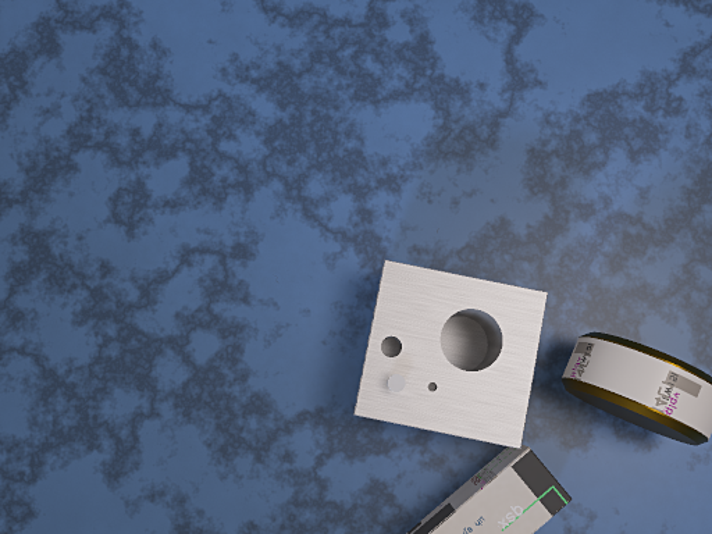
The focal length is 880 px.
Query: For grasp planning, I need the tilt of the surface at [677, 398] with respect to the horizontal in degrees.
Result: 9
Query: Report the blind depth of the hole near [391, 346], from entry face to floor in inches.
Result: 0.9
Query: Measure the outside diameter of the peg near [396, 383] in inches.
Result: 0.4
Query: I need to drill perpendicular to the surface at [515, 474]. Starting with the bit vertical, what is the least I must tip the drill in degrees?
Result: 0
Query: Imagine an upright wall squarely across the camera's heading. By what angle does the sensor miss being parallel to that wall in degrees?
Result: 83
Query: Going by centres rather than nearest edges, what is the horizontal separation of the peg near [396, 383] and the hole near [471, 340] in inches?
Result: 1.9
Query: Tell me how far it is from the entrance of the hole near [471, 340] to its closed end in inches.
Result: 2.2
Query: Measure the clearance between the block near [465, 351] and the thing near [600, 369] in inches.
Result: 0.9
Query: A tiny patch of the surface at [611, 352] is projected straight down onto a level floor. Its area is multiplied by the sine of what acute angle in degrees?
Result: 43
